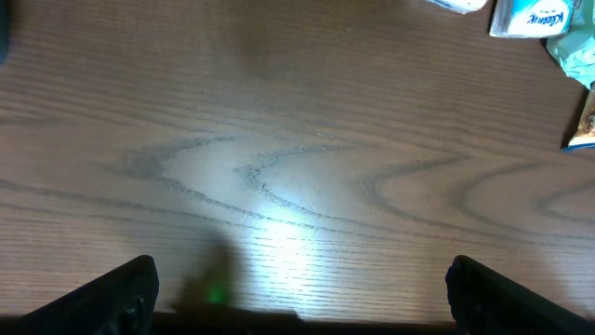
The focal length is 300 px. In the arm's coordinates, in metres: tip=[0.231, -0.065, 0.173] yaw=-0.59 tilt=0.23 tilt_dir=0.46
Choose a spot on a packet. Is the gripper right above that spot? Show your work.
Packet: at (527, 19)
Where the gripper would land: (274, 152)
Gap right in the image ~ 0.194 m
Gap up in the image ~ 0.112 m
Image right, in the arm's axes = (cos(yaw), sin(yaw)) = (cos(-0.59), sin(-0.59)) = (0.831, -0.556)
Image up, in the arm's axes = (-sin(yaw), cos(yaw)) = (0.556, 0.831)
Move = gap right * image right + gap up * image up = 0.194 * (0.831, -0.556) + 0.112 * (0.556, 0.831) = (0.223, -0.015) m
New position = tip + move = (0.231, -0.065) + (0.223, -0.015) = (0.454, -0.080) m
Distance to move = sqrt(0.223**2 + (-0.015)**2) = 0.224 m
Lined up (within 0.02 m)? 0.224 >= 0.02, so no
